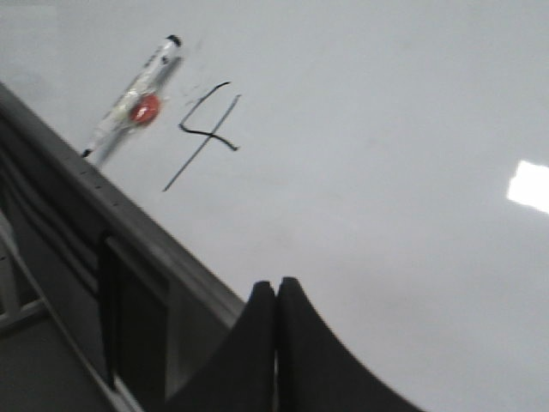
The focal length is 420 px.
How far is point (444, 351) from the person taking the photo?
0.211 m

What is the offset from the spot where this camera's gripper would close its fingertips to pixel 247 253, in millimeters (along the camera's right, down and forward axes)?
(-21, 5, 159)

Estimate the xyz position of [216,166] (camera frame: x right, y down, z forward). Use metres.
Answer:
(-0.047, -0.024, 0.319)

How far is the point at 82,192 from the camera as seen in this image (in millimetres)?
372

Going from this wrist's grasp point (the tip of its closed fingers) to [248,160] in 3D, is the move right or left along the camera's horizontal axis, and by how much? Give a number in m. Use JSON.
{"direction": "left", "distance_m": 0.022}

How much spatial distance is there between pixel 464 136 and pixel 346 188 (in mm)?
76

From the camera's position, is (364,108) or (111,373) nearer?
(364,108)

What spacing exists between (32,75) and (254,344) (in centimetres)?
53.2

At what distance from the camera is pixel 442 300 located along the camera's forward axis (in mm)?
221

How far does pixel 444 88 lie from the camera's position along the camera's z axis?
0.268 metres

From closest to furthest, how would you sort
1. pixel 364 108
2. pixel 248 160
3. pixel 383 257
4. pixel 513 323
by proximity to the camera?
pixel 513 323 → pixel 383 257 → pixel 364 108 → pixel 248 160

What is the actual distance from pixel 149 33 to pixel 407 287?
0.355 metres

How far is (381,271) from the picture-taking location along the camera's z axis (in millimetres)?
238

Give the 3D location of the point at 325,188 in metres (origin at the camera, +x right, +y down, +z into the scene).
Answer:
(0.031, -0.006, 0.273)

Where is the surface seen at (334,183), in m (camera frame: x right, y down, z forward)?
(0.037, -0.009, 0.273)

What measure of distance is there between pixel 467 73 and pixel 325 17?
12.6 centimetres

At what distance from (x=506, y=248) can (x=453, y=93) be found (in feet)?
0.337

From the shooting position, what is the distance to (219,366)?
7.4 centimetres

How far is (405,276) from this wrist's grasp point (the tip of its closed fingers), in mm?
135

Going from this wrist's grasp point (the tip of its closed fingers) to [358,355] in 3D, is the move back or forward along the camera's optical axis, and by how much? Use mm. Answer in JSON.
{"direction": "forward", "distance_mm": 108}

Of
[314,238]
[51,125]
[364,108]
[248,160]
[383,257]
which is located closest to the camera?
[383,257]

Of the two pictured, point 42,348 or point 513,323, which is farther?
point 42,348

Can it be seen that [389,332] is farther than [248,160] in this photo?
No

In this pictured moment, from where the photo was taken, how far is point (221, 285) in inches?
10.71

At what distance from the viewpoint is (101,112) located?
40.9cm

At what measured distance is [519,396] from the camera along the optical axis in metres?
0.193

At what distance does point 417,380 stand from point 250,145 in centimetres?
18.9
